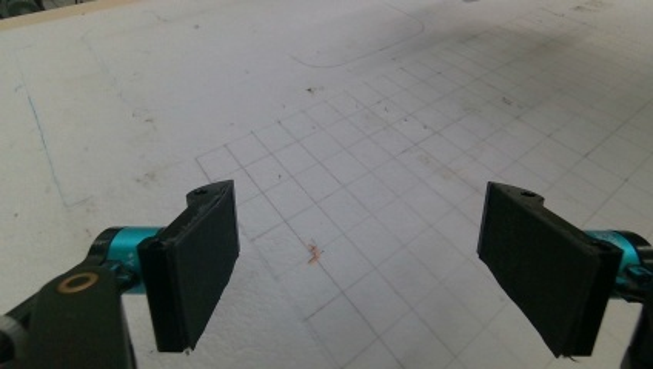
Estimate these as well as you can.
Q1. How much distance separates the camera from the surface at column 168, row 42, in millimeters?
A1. 301 mm.

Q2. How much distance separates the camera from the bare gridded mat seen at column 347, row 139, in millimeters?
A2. 215 mm.

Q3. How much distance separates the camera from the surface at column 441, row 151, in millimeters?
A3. 209 mm.

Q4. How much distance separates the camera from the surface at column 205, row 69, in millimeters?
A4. 270 mm.

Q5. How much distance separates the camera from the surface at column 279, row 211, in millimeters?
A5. 174 mm.

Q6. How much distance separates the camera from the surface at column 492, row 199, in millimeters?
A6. 96 mm.

